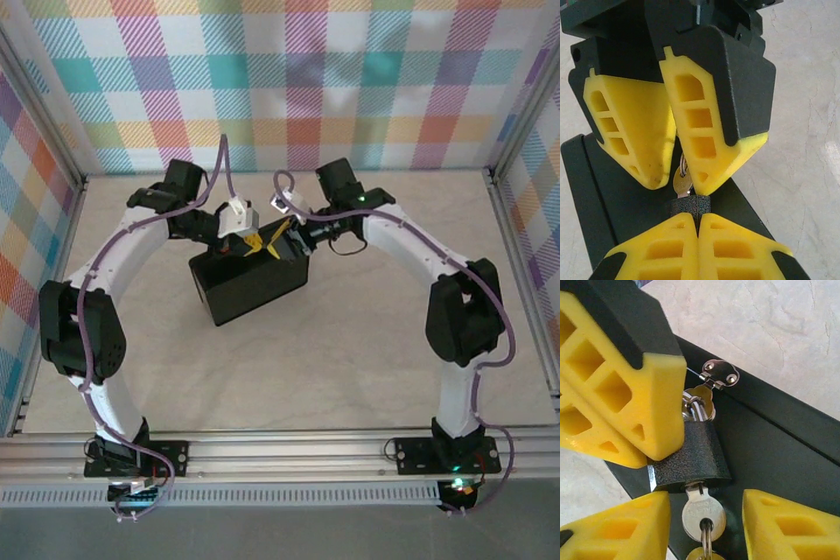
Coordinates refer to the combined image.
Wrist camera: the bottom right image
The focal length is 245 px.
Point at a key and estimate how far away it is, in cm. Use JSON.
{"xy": [703, 515], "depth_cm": 9.0}
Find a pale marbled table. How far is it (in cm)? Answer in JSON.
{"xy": [804, 317], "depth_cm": 34.0}
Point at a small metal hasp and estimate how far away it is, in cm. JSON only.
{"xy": [720, 373], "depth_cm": 12.2}
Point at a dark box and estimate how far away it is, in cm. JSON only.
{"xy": [804, 448], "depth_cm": 9.6}
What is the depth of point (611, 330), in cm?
6.4
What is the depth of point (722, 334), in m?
0.384
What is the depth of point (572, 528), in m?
0.065
